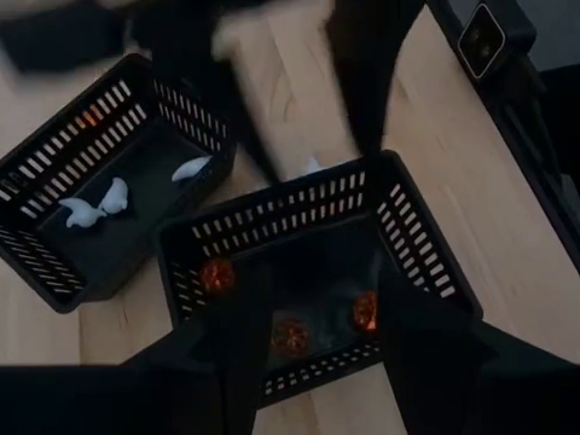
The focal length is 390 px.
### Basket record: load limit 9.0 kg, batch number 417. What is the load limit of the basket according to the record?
The record gives the basket's load limit as 9.0 kg.

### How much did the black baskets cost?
The photo doesn't show what the baskets cost, so I can't tell.

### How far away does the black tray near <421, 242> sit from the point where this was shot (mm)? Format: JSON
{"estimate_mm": 232}

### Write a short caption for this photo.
A gripper reaches over two black baskets of small objects on a wooden table.

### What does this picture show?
Seen from a gripper's camera, two black slotted baskets sit on a light wooden surface, one holding small white objects and the other holding shiny orange ones.

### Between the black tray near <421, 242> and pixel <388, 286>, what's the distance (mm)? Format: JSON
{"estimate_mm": 150}

